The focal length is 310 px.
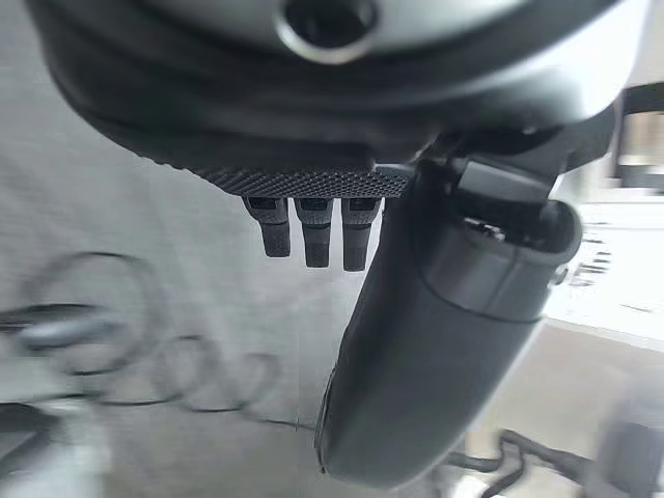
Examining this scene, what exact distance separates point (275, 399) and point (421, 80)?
31.77 inches

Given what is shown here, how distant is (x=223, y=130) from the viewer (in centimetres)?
5.3

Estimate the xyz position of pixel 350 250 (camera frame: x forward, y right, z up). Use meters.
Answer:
(0.169, 0.002, 0.006)

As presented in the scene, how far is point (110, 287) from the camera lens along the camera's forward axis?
50.4 centimetres

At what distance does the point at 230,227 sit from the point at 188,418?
0.38m

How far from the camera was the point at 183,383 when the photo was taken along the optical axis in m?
0.60

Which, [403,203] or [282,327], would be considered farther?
[282,327]

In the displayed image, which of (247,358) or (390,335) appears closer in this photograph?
(390,335)

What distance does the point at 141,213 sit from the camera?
0.52 m

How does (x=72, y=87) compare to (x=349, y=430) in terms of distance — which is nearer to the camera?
(x=72, y=87)

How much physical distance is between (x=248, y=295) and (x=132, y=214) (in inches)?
10.09

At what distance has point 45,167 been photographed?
0.43m

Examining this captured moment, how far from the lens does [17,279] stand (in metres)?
0.43

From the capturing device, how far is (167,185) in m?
0.54

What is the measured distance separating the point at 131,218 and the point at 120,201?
0.03 m

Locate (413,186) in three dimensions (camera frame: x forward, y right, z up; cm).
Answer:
(6.3, 1.4, 1.5)

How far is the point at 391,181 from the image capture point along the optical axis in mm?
72

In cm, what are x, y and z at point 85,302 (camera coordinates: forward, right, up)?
(48.6, -40.3, -6.3)

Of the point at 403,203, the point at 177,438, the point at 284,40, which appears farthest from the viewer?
the point at 177,438

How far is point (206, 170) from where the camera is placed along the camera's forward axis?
6.7 cm

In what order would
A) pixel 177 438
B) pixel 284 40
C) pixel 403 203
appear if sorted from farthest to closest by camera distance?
pixel 177 438 > pixel 403 203 > pixel 284 40

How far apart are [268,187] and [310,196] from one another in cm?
1.4
